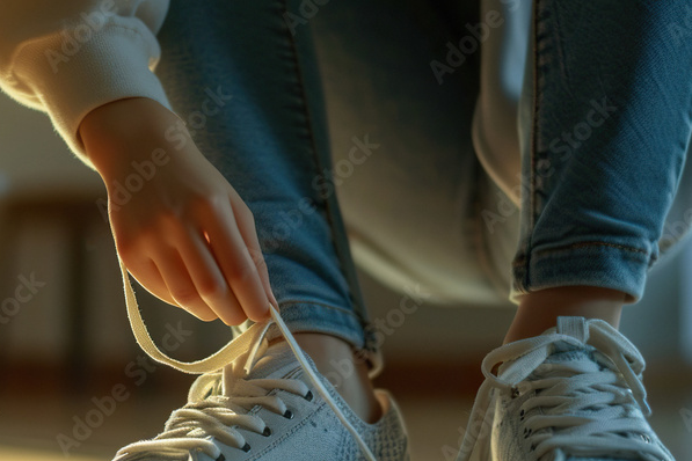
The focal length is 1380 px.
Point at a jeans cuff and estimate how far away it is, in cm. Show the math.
Pixel: (584, 268)
Edges: (512, 272), (652, 264)
Apparent size = sqrt((652 - 512)^2 + (272 - 264)^2) = 140 px
Real size ≈ 9.5 cm
Distance from the camera = focal length * real size / apparent size = 1380 * 9.5 / 140 = 93.6 cm
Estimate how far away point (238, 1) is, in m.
1.066
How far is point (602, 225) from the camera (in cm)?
93.0
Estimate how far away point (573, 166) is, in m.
0.953
